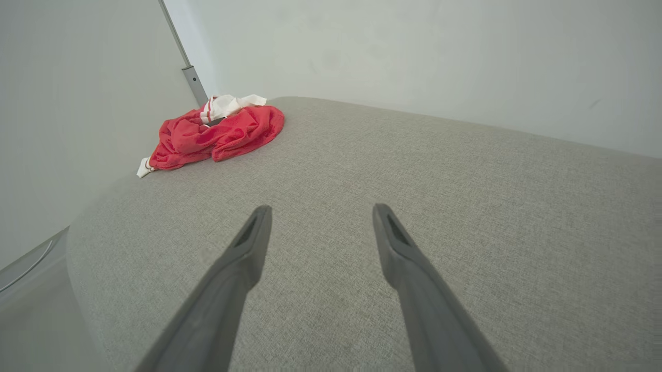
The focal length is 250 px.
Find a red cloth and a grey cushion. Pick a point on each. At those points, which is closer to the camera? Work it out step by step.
Red cloth: pixel (194, 141), depth ≈ 33.5 cm
Grey cushion: pixel (523, 207), depth ≈ 20.7 cm
Compare the depths: 20.7 < 33.5
Answer: grey cushion
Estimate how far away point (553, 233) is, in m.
0.184
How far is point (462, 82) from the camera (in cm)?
47.1
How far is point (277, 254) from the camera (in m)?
0.220
